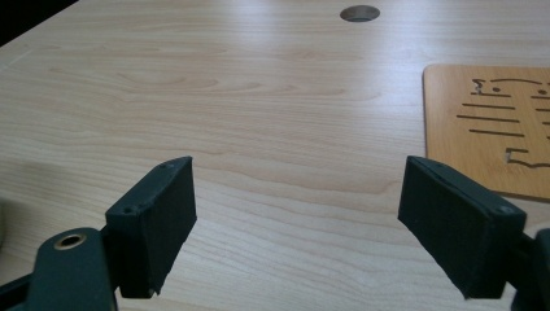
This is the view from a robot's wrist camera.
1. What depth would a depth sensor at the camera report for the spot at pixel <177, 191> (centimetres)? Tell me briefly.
About 8.4 centimetres.
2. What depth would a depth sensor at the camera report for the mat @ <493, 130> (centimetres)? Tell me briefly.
About 20.7 centimetres.
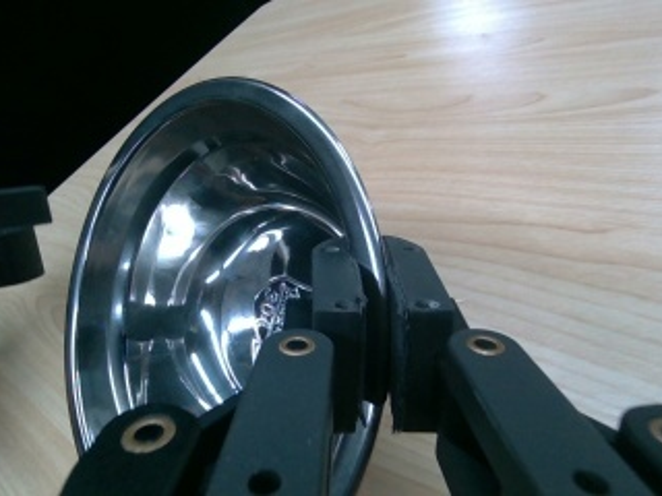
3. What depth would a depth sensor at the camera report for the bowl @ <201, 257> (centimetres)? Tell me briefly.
About 18.6 centimetres.
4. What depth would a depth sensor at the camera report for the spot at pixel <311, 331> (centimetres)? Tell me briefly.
About 7.4 centimetres.
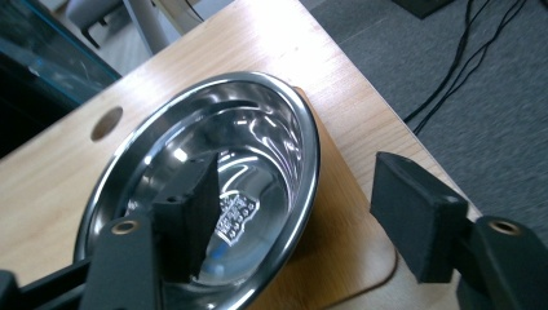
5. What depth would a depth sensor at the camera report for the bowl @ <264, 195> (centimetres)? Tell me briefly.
About 16.2 centimetres.
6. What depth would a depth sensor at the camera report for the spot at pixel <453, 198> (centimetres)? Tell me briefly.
About 6.8 centimetres.
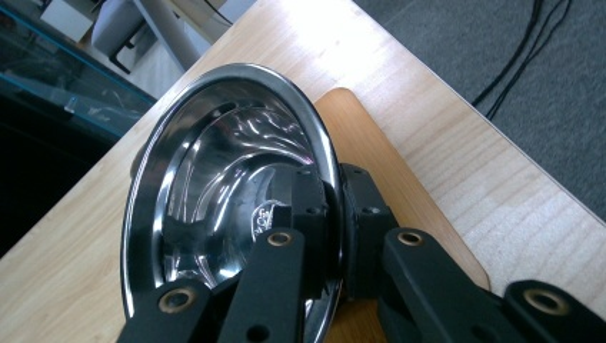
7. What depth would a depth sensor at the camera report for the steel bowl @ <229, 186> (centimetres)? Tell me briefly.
About 18.7 centimetres.
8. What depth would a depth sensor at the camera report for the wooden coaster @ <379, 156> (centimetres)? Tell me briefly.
About 15.2 centimetres.
